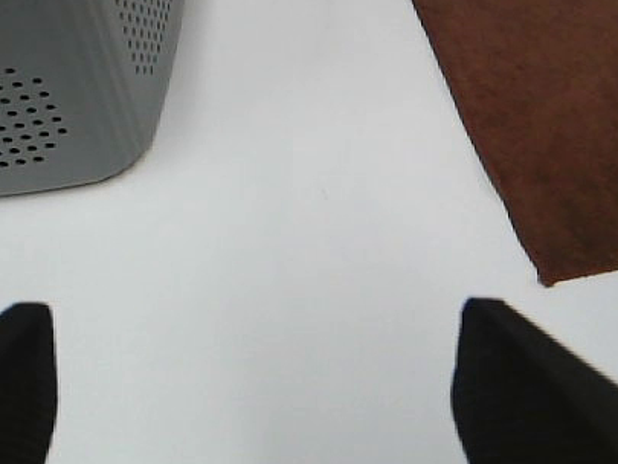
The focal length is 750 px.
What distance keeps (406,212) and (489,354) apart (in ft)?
1.07

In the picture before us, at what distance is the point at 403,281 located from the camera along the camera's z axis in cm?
41.0

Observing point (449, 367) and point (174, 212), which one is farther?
point (174, 212)

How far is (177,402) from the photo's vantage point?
38.0cm

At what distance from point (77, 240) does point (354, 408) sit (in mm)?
187

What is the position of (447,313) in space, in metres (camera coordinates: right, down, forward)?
(0.070, 0.041, 0.398)

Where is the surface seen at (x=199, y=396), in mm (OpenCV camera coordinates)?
(-55, 81, 381)

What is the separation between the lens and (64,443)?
372 millimetres

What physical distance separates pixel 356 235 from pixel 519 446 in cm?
32.6

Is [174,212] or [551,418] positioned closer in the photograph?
[551,418]

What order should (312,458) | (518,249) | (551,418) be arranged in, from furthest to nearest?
(518,249), (312,458), (551,418)

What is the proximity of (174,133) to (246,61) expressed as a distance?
0.08 meters

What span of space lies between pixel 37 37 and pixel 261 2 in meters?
0.23

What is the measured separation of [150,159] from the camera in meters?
0.47

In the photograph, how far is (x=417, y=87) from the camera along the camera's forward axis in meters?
0.49

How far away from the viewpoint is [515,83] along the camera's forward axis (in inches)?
19.03

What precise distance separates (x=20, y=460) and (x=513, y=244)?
348 mm

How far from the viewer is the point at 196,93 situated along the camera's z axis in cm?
49.9

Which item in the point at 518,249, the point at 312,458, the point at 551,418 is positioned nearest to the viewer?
the point at 551,418

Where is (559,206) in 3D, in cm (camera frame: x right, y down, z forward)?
(13.7, -1.5, 42.9)

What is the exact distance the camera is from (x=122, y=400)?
382 mm

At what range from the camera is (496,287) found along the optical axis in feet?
1.33
